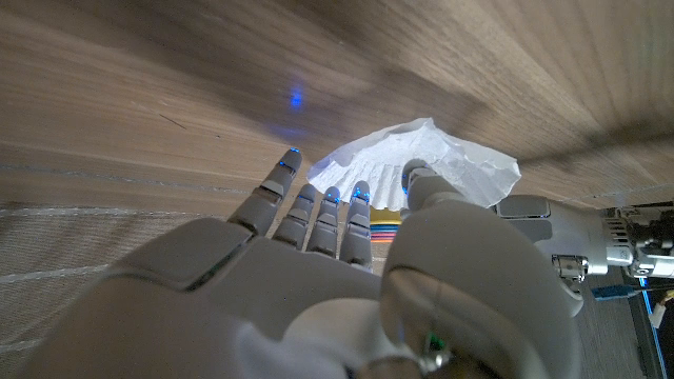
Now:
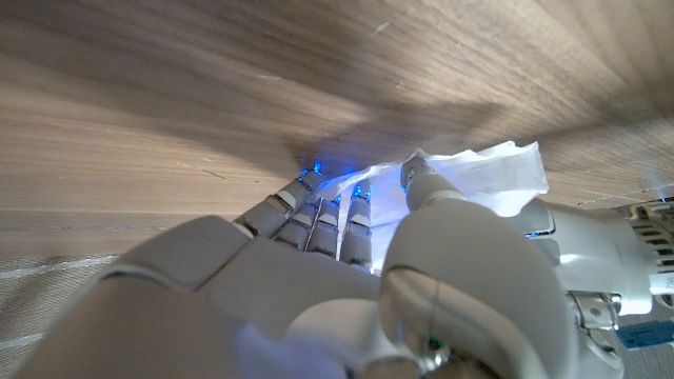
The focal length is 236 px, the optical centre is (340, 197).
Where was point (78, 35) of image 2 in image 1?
out of view
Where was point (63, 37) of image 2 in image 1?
out of view
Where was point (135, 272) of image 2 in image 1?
on the gripper
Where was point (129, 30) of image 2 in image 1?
out of view
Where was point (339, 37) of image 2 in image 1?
out of view
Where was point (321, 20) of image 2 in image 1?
out of view
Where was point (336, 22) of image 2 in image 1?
out of view
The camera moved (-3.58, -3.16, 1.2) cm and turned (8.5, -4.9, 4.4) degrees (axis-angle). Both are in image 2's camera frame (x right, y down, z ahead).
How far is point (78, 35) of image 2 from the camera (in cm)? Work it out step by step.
In image 1: out of view, so can't triangulate
Estimated depth ~ 7.0 cm
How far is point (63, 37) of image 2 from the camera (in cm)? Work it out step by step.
In image 1: out of view, so can't triangulate
Estimated depth ~ 7.0 cm
